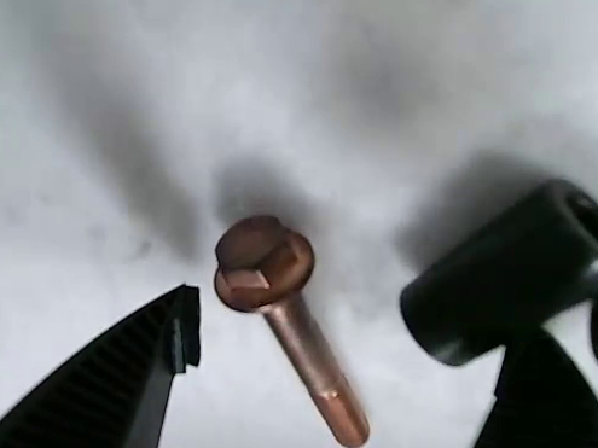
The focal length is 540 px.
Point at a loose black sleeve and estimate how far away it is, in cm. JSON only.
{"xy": [509, 273], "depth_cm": 8.6}
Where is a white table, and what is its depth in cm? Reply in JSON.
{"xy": [21, 116], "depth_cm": 11.2}
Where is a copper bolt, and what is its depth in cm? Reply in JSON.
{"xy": [263, 268], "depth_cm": 10.4}
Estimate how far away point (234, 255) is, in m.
0.106
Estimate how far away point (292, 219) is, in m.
0.108
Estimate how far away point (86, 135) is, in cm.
11.1
